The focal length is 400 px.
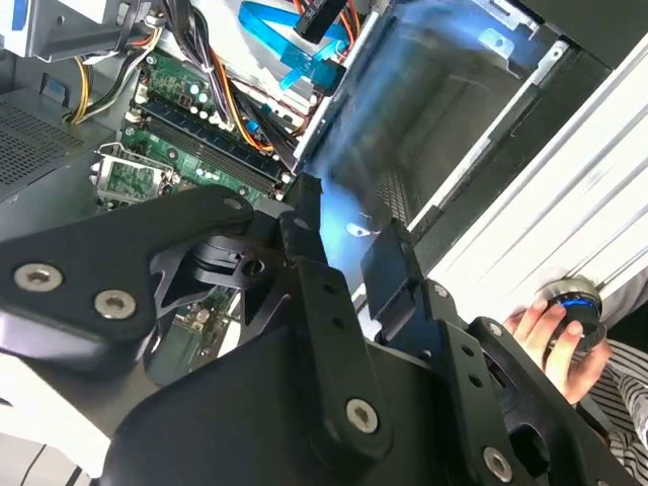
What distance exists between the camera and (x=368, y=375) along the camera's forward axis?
0.07 m

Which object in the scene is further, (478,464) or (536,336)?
(536,336)

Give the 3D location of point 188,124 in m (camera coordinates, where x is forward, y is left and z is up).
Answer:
(0.348, 0.116, 0.101)

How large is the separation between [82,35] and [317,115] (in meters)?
0.16

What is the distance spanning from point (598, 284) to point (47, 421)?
0.51m

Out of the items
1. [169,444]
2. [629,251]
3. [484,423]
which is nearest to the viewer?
[169,444]

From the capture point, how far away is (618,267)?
16.84 inches

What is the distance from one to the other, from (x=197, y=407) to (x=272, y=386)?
14 millimetres

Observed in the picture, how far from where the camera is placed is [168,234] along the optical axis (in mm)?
89

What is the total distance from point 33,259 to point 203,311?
41.1cm

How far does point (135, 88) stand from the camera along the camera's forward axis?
1.157ft

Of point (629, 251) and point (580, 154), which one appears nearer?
point (580, 154)

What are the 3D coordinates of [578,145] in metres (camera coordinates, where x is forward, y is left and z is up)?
(0.366, -0.236, 0.087)

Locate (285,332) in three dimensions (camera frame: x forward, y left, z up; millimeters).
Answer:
(84, 8, -19)

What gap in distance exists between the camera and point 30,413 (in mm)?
68

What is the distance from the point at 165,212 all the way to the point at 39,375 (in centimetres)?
4.3

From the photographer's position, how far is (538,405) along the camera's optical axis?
0.323 ft

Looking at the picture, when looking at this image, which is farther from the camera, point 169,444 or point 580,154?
point 580,154

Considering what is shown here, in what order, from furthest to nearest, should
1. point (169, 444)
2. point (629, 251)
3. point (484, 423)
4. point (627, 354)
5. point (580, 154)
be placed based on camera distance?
point (627, 354)
point (629, 251)
point (580, 154)
point (484, 423)
point (169, 444)

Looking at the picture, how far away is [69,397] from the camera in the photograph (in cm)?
6.3

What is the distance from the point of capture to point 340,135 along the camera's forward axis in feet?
0.75

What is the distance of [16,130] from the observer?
32.2 centimetres
